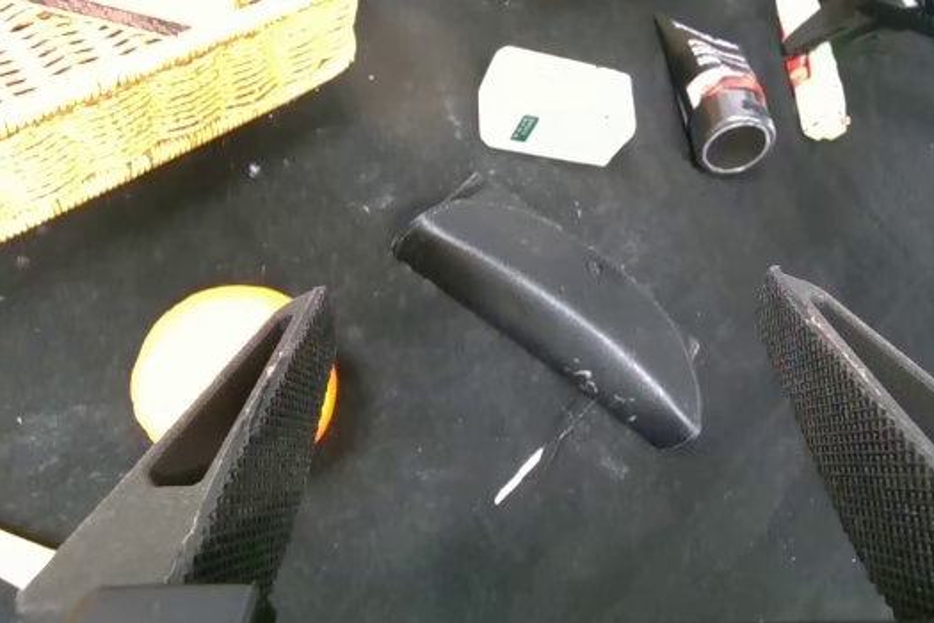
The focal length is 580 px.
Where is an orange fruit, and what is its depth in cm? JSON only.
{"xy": [203, 330], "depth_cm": 20.8}
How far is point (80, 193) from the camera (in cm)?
24.7
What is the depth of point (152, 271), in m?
0.254
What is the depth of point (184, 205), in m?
0.267
